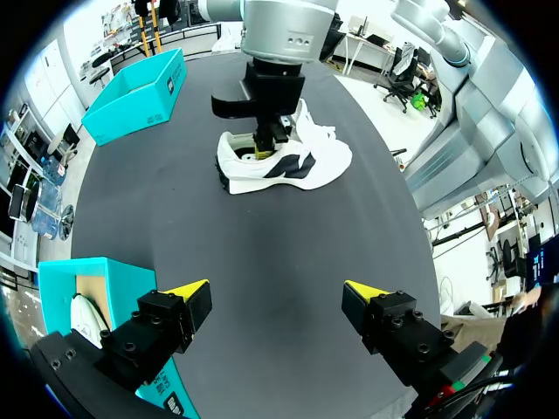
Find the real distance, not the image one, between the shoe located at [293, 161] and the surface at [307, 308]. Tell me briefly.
Approximately 26.6 centimeters.
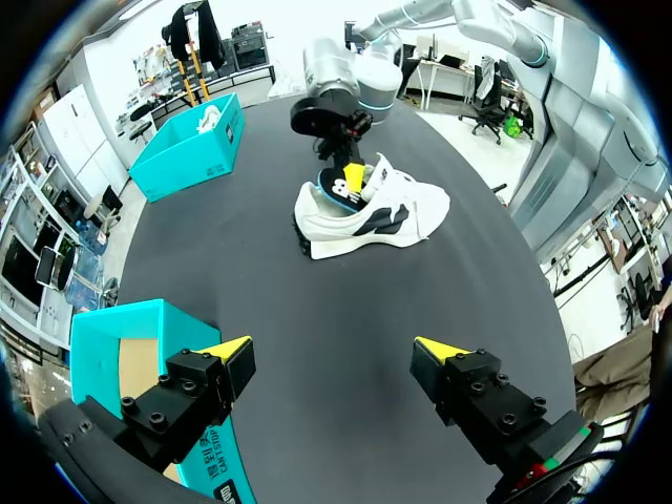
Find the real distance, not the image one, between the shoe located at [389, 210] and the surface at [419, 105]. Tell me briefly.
Approximately 319.8 centimeters.
